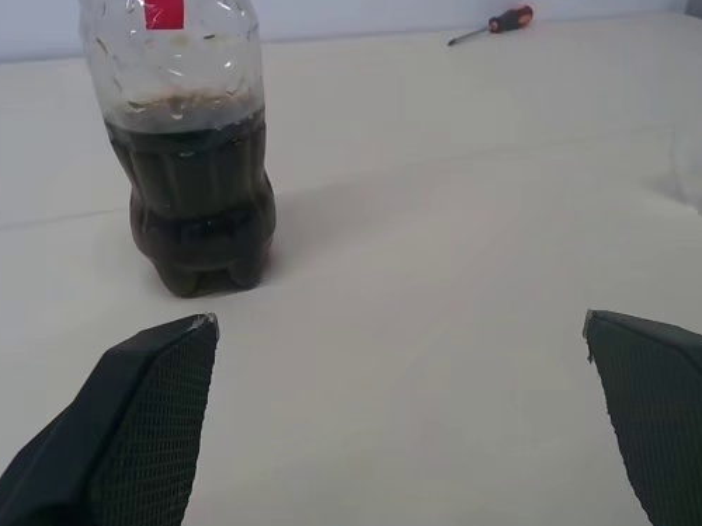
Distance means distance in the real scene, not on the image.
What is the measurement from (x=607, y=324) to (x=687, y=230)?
223 millimetres

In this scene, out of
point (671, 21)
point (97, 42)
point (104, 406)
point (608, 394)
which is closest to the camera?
point (104, 406)

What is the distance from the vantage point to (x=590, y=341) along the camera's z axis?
0.099 m

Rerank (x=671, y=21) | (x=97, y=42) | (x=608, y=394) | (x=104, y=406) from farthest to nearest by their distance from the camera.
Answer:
(x=671, y=21) > (x=97, y=42) > (x=608, y=394) > (x=104, y=406)

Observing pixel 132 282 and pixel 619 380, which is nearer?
pixel 619 380

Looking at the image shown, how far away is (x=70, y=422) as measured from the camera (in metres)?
0.063

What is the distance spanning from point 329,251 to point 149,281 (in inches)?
3.22

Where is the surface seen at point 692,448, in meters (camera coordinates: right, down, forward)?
(0.044, 0.024, 0.069)

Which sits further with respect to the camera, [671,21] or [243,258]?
[671,21]

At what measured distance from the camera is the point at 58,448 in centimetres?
6.0

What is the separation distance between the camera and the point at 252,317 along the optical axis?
0.739 feet

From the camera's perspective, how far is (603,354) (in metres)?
0.094

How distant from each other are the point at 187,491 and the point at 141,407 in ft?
0.075

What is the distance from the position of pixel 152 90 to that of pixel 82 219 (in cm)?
12.3

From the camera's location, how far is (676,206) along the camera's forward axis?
0.294 m

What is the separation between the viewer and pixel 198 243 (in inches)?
8.76

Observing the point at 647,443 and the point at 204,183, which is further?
the point at 204,183

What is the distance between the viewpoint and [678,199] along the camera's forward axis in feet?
0.980

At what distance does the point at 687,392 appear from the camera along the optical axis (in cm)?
7.1

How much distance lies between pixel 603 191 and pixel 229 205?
21.0 centimetres

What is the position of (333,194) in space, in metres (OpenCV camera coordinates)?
(-0.010, -0.038, 0.311)

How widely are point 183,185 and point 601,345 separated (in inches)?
6.43

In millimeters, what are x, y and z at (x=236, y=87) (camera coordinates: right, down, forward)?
(-42, -64, 204)
